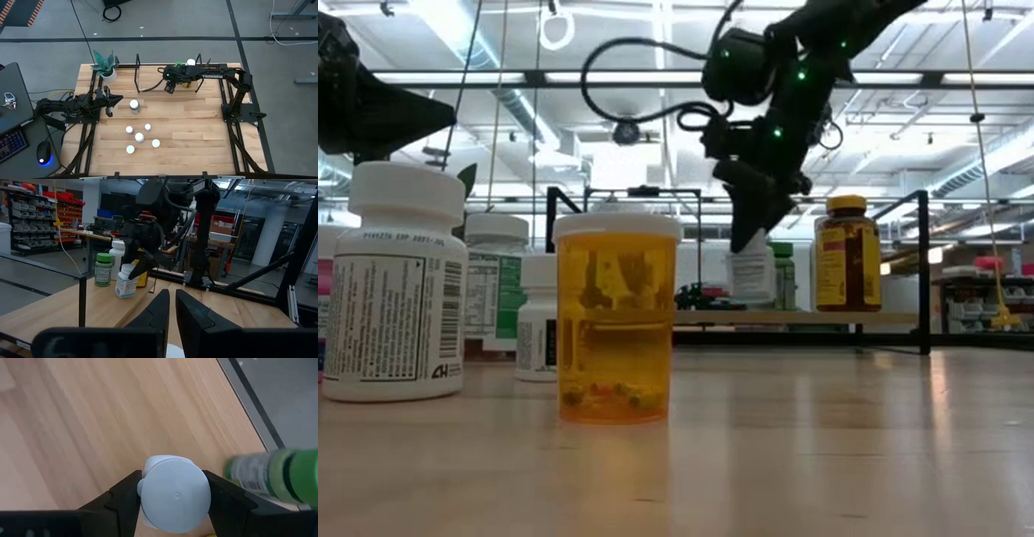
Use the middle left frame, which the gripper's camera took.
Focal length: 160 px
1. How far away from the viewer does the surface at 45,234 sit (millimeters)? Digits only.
3799
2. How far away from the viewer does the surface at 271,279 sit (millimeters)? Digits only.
3995
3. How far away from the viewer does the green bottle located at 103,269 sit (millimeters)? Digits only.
472
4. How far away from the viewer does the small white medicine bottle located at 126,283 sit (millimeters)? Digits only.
430
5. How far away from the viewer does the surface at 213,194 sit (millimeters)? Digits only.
566
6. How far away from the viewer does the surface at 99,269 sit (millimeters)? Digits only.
471
